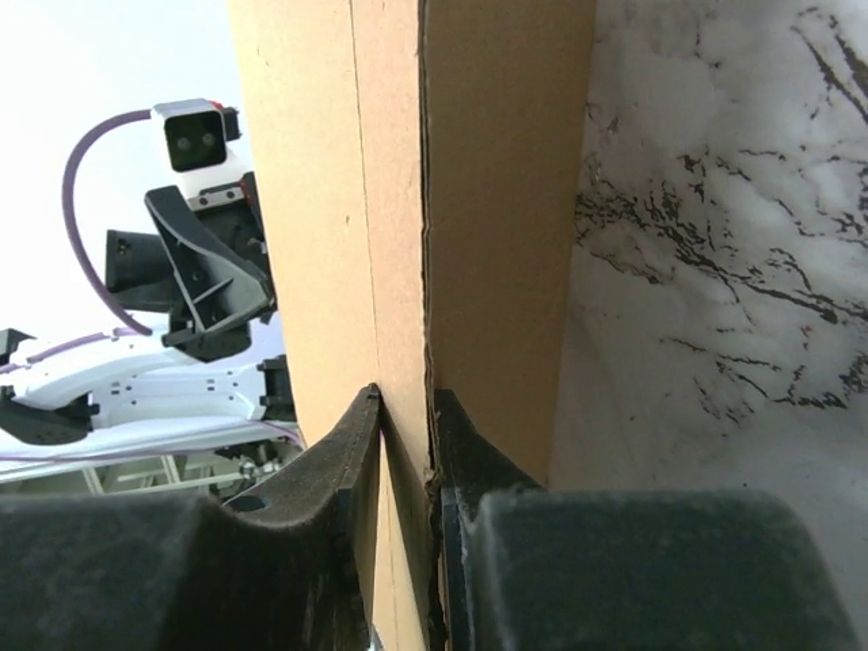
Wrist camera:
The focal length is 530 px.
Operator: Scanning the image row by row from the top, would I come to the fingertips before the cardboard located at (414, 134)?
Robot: no
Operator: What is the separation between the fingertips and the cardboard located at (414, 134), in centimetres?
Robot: 8 cm
